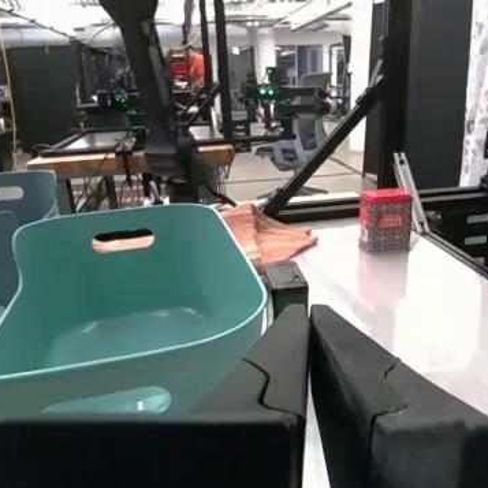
the red-lidded square jar at (384, 204)_width	7 cm
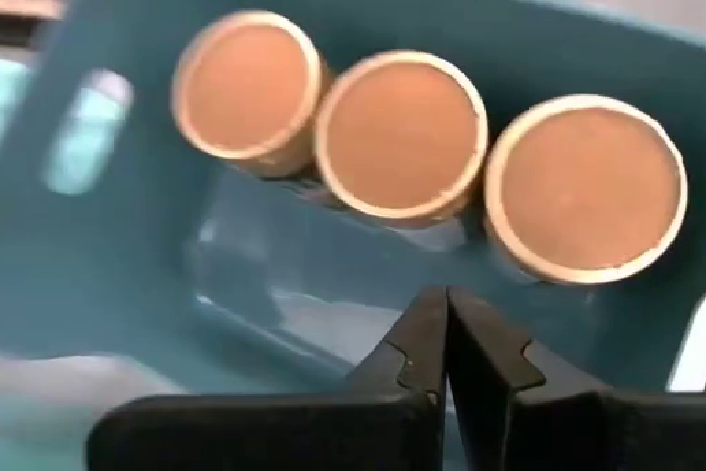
the tan lid at (584, 174)_width	6 cm
